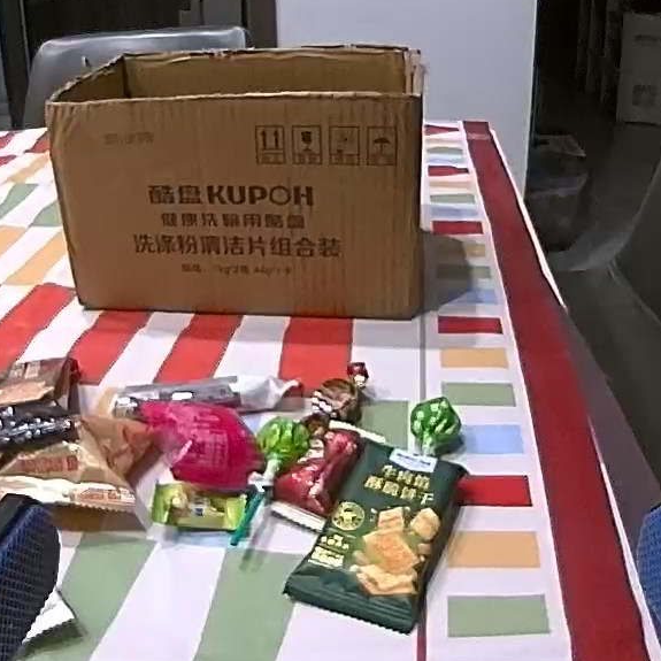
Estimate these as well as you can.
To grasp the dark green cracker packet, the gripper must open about 4.9 cm.
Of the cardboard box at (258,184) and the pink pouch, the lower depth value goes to the pink pouch.
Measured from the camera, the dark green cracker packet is 27.3 cm away.
